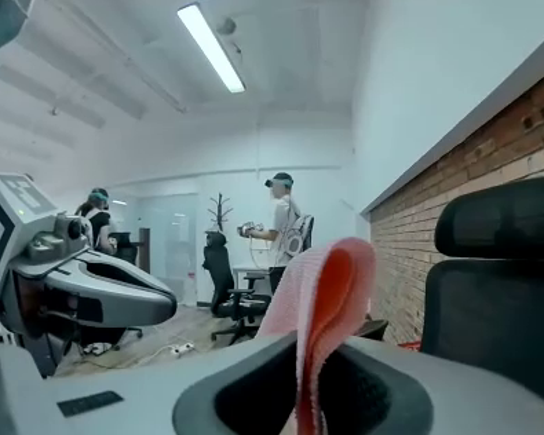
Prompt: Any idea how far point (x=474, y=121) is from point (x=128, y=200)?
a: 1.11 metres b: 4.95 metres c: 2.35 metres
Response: b: 4.95 metres

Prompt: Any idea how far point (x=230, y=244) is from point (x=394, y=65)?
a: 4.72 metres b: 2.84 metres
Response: b: 2.84 metres

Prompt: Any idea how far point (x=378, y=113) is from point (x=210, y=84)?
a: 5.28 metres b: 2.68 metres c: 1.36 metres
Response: b: 2.68 metres

